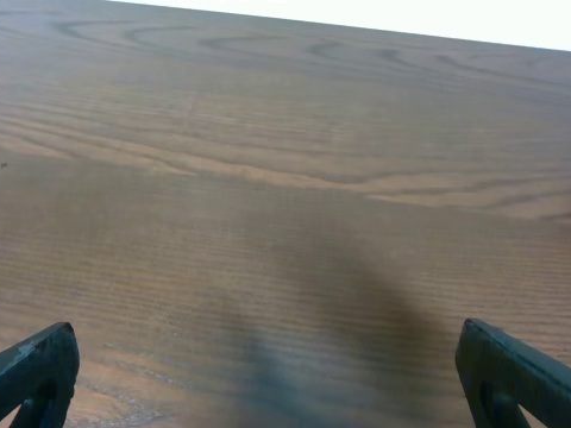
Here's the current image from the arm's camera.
> Next: the point at (108,301) or the point at (245,194), which is closer to the camera?
the point at (108,301)
> Which has the larger distance to the camera, the point at (455,409) or the point at (217,269)?
the point at (217,269)
> The point at (193,207) and the point at (26,302): which one is nearer to the camera?
the point at (26,302)
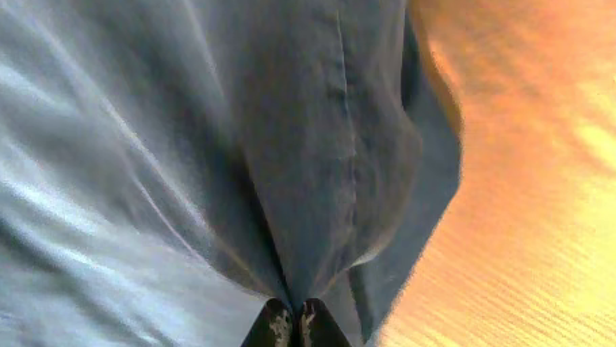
> Next: the point at (595,294) or the point at (382,48), which is closer to the camera?
the point at (382,48)
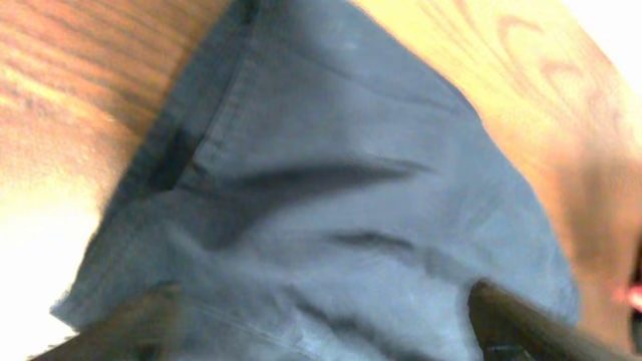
> Next: the point at (505,308) or the point at (441,44), which is closer to the camera?
the point at (505,308)
